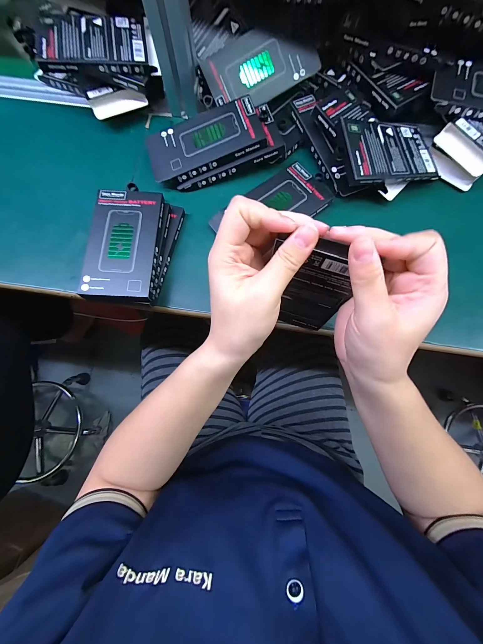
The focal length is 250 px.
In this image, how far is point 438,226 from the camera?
0.349m

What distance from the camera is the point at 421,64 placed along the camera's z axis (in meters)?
0.320

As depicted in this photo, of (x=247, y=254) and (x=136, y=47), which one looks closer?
(x=247, y=254)

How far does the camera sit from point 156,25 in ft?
0.919

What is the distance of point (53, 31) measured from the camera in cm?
30.7

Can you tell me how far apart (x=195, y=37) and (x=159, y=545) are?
0.572 metres

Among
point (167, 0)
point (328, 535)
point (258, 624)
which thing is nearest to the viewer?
point (258, 624)

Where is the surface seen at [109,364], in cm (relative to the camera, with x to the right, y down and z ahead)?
(-53.2, 17.0, 99.1)

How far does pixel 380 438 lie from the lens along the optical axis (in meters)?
0.246

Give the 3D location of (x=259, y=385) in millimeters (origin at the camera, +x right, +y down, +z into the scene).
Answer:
(40, 139, 540)

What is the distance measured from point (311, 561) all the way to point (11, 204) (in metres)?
0.524

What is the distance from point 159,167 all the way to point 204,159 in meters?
0.062

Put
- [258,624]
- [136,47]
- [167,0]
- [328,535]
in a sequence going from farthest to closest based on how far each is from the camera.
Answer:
[136,47]
[167,0]
[328,535]
[258,624]

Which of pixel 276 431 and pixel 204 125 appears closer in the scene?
pixel 204 125

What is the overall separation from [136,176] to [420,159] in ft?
1.260

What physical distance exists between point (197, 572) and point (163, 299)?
262 mm

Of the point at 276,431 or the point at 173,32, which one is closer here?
the point at 173,32

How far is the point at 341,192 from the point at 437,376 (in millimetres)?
984

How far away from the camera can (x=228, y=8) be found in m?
0.323

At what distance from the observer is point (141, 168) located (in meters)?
0.355

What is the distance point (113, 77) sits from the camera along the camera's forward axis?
12.91 inches

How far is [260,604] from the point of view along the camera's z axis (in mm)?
171

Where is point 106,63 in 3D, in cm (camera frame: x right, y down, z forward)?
(-17.2, -32.9, 31.5)
